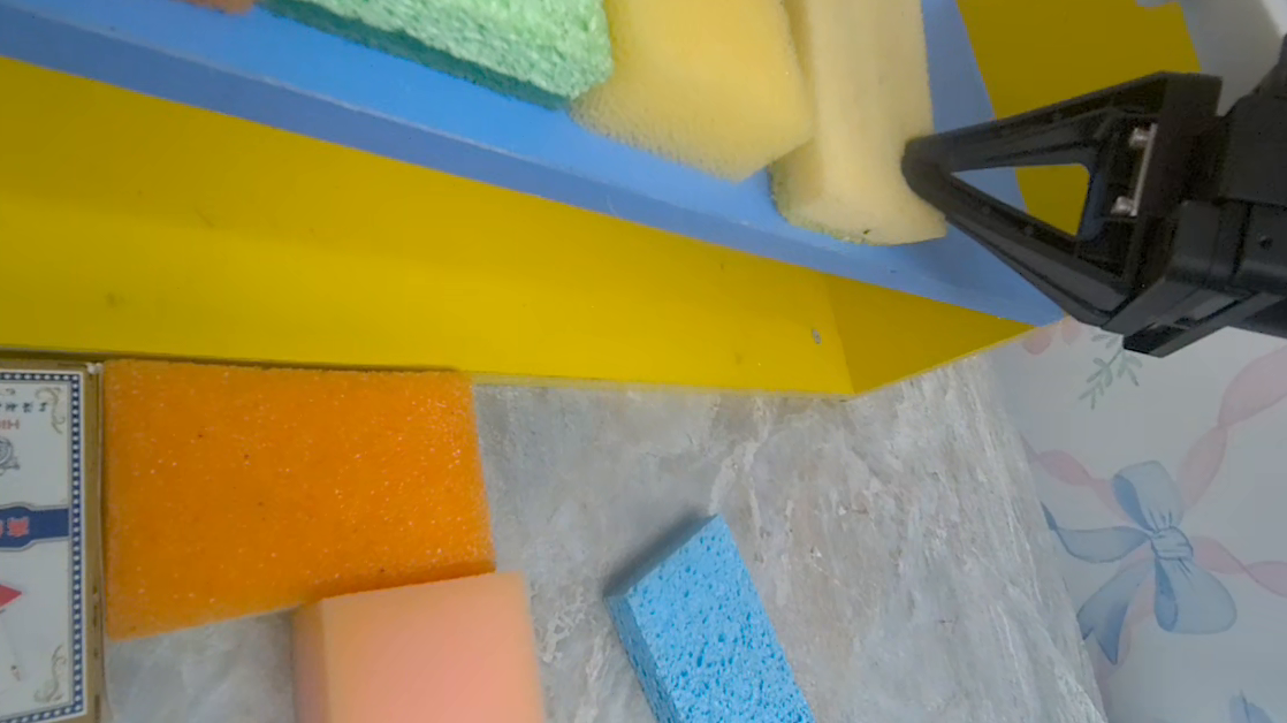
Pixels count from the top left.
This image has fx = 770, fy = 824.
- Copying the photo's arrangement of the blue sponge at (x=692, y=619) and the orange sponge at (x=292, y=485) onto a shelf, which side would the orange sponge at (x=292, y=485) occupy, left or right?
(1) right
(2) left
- 2
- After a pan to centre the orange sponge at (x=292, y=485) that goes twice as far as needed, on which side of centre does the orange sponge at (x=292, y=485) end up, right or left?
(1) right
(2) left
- 1
